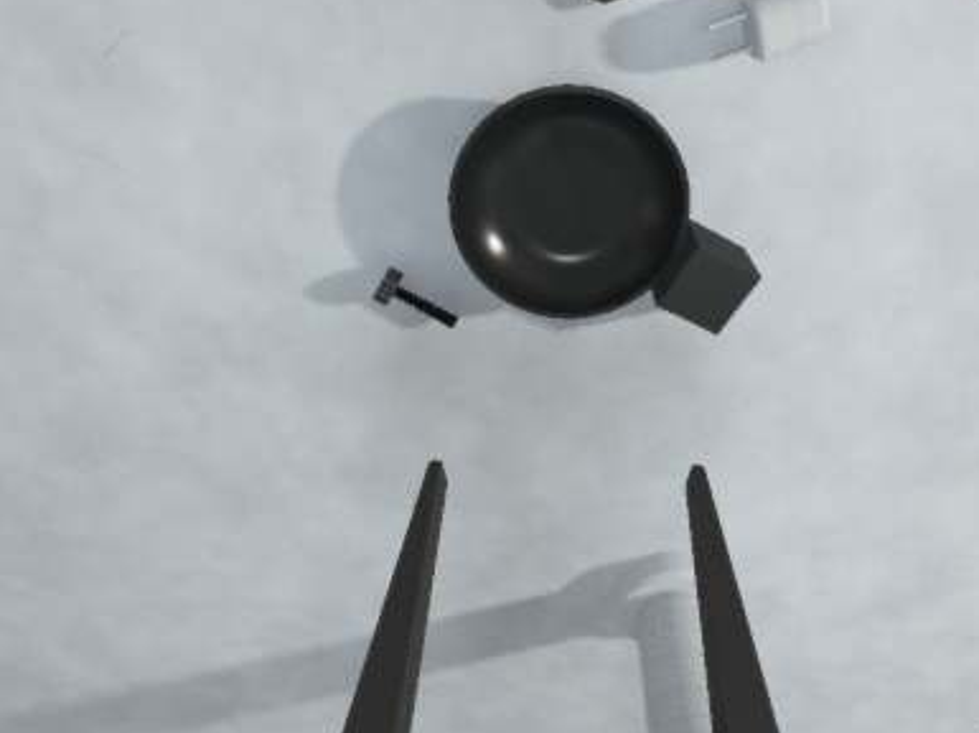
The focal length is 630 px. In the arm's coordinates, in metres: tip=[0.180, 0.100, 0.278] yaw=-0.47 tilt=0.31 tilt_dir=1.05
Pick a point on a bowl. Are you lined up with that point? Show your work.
Bowl: pixel (568, 202)
Spot straight below the gripper: (564, 175)
Gap right in the image: about 0.002 m
Gap up in the image: about -0.013 m
Image right, in the arm's axes = (cos(yaw), sin(yaw)) = (cos(-0.47), sin(-0.47)) = (0.892, -0.453)
Image up, in the arm's axes = (-sin(yaw), cos(yaw)) = (0.453, 0.892)
Move = gap right * image right + gap up * image up = 0.002 * (0.892, -0.453) + (-0.013) * (0.453, 0.892) = (-0.004, -0.013) m
Goal = tip + move = (0.180, 0.100) + (-0.004, -0.013) = (0.176, 0.087) m
Length of the move = sqrt((-0.004)^2 + (-0.013)^2) = 0.014 m
Lined up (within 0.02 m)? 0.014 < 0.02, so yes
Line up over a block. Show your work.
Block: pixel (708, 278)
Spot straight below the gripper: (564, 175)
Gap right in the image: about 0.067 m
Gap up in the image: about -0.037 m
Image right, in the arm's axes = (cos(yaw), sin(yaw)) = (cos(-0.47), sin(-0.47)) = (0.892, -0.453)
Image up, in the arm's axes = (-sin(yaw), cos(yaw)) = (0.453, 0.892)
Move = gap right * image right + gap up * image up = 0.067 * (0.892, -0.453) + (-0.037) * (0.453, 0.892) = (0.043, -0.063) m
Goal = tip + move = (0.180, 0.100) + (0.043, -0.063) = (0.223, 0.037) m
Length of the move = sqrt(0.043^2 + (-0.063)^2) = 0.076 m
Lined up already (within 0.02 m)? 0.076 >= 0.02, so no
